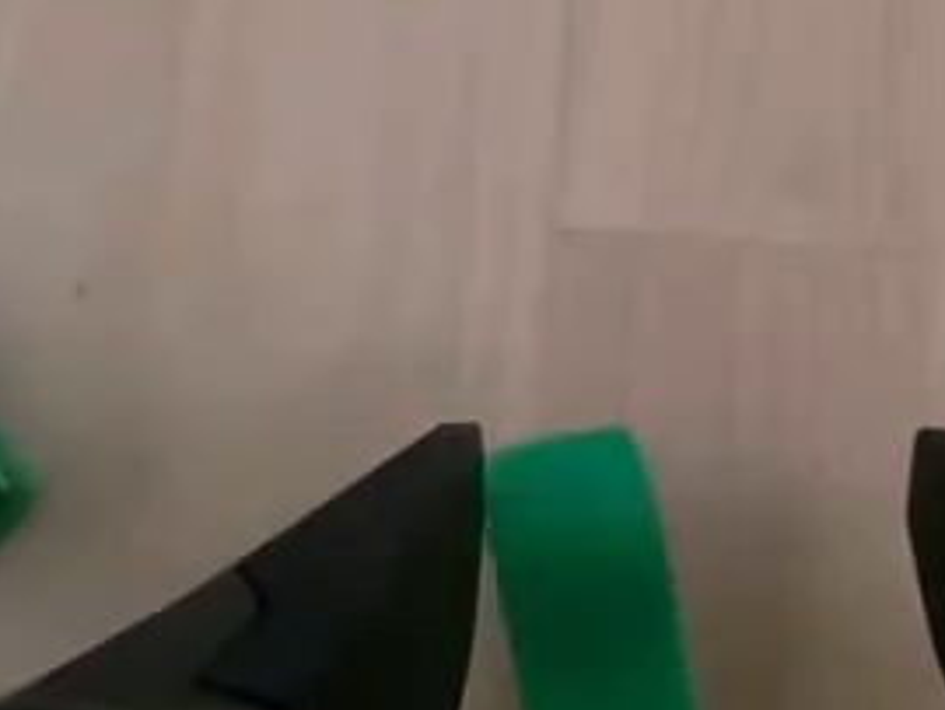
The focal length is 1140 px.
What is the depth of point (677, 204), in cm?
13.9
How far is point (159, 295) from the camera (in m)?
0.13
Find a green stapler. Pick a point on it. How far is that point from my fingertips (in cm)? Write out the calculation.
Where the fingertips would meet: at (712, 482), depth ~ 10.9 cm
Green stapler: at (593, 624), depth ~ 11.1 cm
Forward = object depth - fingertip depth = 11.1 - 10.9 = 0.2 cm
Right of the fingertips ~ -1.1 cm
Down from the fingertips ~ 1.4 cm
Total distance = sqrt(forward**2 + right**2 + down**2) = sqrt(0.2**2 + (-1.1)**2 + 1.4**2) = 1.8 cm
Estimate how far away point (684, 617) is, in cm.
12.8
